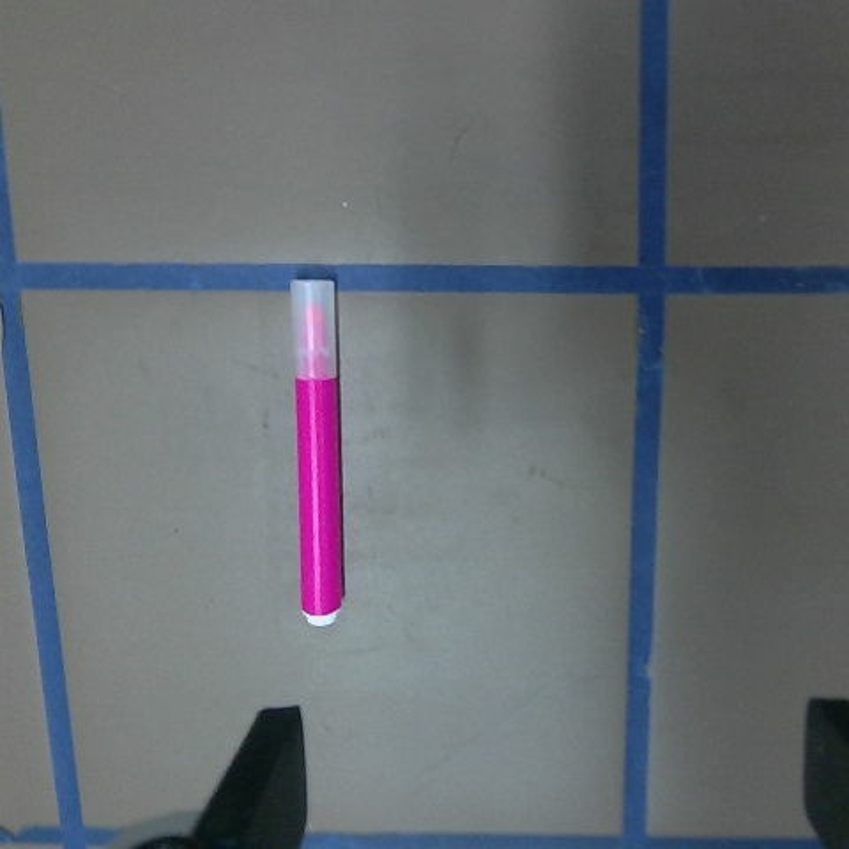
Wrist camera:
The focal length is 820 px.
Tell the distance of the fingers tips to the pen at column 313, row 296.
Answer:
about 7.4 inches
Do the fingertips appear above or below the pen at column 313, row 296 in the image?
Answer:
below
